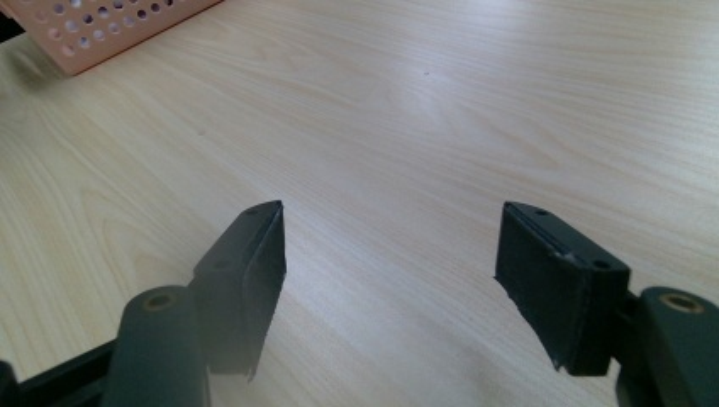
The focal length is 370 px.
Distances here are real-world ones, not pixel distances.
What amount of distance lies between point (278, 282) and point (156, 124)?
0.234 meters

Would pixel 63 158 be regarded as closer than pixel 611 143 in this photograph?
No

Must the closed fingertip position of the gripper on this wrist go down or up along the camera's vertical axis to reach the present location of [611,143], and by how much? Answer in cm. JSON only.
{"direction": "up", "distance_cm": 3.8}

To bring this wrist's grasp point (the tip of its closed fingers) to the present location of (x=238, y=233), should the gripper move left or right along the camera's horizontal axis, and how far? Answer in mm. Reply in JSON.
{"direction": "left", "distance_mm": 36}

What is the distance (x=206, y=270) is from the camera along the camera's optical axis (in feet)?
0.222

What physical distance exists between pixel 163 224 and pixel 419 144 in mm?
152

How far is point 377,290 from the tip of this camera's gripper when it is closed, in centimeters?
5.6

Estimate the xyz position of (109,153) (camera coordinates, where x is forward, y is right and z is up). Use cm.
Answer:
(26.0, -17.7, 3.5)

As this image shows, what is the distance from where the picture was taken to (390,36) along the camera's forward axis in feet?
0.983

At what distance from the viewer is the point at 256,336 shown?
7.6 centimetres

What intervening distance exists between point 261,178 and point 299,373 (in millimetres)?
115

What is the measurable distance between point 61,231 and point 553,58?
0.328 meters

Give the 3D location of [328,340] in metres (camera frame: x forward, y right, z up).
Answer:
(0.149, -0.012, -0.055)

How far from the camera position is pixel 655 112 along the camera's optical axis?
0.652ft

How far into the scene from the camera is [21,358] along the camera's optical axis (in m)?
0.167

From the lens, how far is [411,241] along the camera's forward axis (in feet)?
0.566

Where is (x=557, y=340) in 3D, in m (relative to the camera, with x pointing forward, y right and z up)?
(0.078, 0.042, -0.029)

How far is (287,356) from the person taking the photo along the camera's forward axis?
147mm

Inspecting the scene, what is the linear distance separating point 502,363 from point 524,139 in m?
0.123

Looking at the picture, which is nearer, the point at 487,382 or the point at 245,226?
the point at 245,226

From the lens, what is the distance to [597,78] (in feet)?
0.737

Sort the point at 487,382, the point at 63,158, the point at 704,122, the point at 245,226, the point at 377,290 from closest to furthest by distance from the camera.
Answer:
the point at 245,226 → the point at 487,382 → the point at 377,290 → the point at 704,122 → the point at 63,158

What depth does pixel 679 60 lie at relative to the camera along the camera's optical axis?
0.223 metres

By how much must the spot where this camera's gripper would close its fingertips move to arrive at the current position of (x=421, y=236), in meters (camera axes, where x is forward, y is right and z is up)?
(0.061, 0.020, -0.009)

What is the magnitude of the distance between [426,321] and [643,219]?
10.6 cm

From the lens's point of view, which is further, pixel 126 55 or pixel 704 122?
pixel 126 55

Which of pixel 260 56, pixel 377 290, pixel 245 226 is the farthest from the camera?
pixel 260 56
